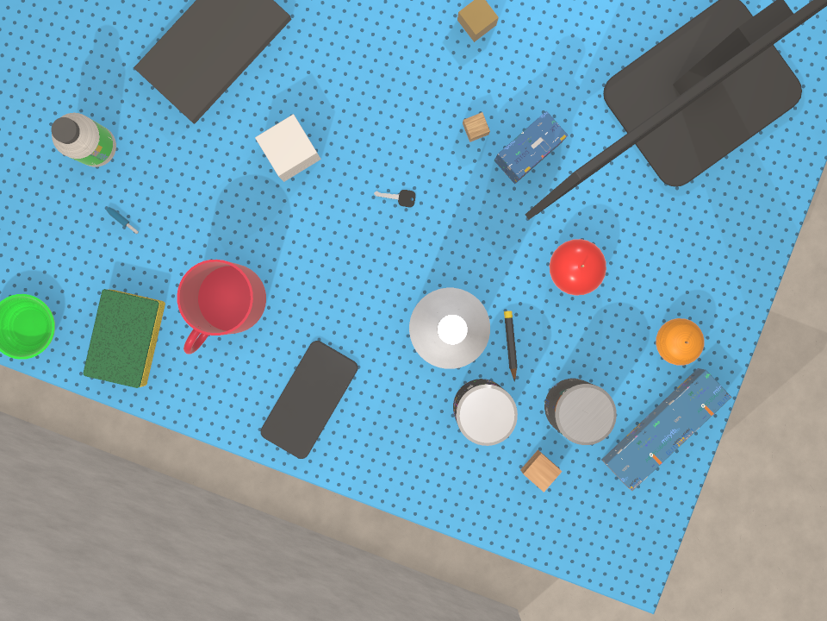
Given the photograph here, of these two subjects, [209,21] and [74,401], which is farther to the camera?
[74,401]

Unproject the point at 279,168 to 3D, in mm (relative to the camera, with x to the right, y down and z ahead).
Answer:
(-168, -178, 1289)

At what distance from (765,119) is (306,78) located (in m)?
0.600

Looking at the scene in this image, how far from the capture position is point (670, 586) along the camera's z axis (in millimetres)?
2258

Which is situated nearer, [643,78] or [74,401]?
[643,78]

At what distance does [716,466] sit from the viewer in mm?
2258

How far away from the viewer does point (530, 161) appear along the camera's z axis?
1.286 m

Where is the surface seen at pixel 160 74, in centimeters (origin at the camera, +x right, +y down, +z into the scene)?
(-32.6, -30.4, 132.6)

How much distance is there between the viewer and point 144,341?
130.7cm

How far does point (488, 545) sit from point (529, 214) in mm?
453

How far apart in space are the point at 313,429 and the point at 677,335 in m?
0.481

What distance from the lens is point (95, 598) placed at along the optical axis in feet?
4.685

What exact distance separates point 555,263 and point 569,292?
0.139 feet

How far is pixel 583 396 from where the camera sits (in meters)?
1.236

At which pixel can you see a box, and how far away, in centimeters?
(531,147), 128.6 centimeters

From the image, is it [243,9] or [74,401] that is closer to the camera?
[243,9]

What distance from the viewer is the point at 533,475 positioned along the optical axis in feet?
4.300

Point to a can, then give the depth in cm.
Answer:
[485, 412], 123.6 cm

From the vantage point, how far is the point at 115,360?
1.307 meters
